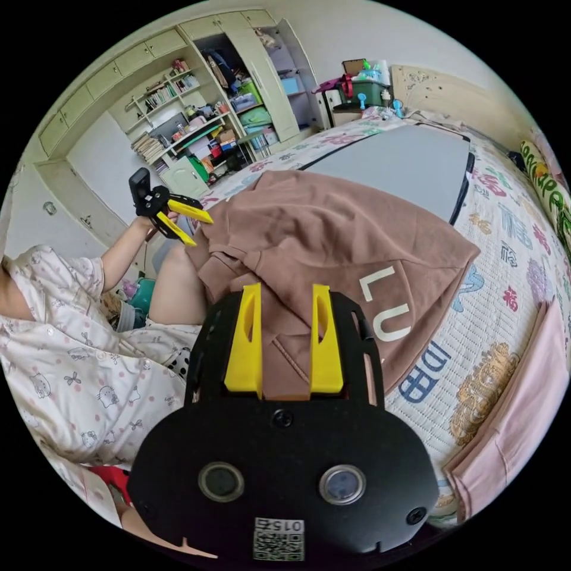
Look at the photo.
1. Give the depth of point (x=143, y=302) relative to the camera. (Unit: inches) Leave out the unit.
49.3
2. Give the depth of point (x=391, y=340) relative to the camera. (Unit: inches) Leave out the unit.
7.8
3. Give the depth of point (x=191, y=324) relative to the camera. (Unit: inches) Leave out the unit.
21.2
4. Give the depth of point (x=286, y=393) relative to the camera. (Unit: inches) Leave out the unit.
9.3
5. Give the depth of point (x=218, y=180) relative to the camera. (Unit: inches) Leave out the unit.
110.5
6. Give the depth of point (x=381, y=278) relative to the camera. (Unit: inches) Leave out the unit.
9.4
